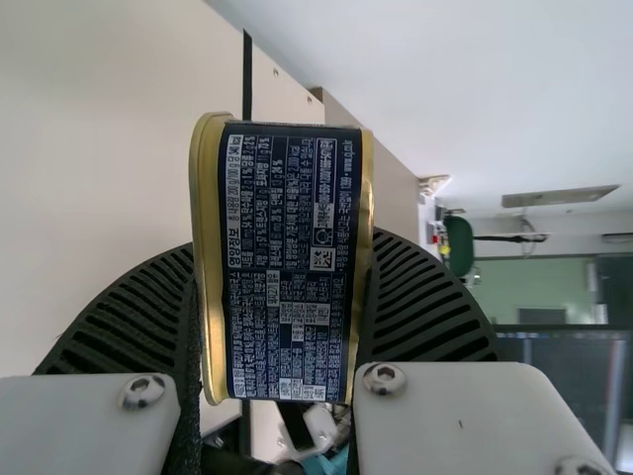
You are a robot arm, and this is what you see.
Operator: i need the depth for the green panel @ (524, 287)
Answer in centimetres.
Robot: Along the camera's viewing axis, the green panel @ (524, 287) is 369.6 cm out.
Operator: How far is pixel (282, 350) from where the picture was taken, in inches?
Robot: Seen from the camera, pixel (282, 350) lies at a depth of 4.5 in.
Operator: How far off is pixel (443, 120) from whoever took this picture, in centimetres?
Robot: The distance between the lens and pixel (443, 120) is 114.3 cm.
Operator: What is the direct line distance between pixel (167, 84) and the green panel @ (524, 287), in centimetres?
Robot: The 3D distance between pixel (167, 84) and the green panel @ (524, 287) comes to 395.8 cm.
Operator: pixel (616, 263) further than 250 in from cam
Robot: nope
